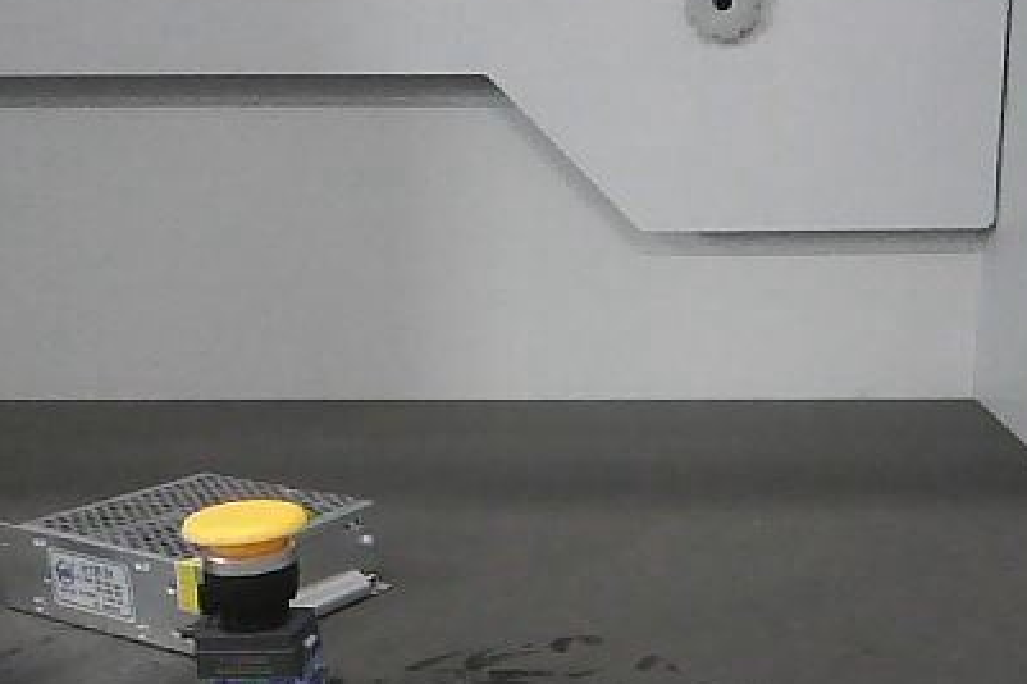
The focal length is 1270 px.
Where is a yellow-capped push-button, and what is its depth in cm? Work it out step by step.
Pixel: (234, 529)
Edges: (183, 530), (295, 530)
Apparent size = 295 − 183 = 112 px
Actual size ≈ 3.5 cm
Depth = focal length × actual size ÷ apparent size = 1270 × 3.5 ÷ 112 = 39.7 cm
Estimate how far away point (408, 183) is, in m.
0.952
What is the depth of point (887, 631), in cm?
51.9
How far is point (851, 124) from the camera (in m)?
0.912
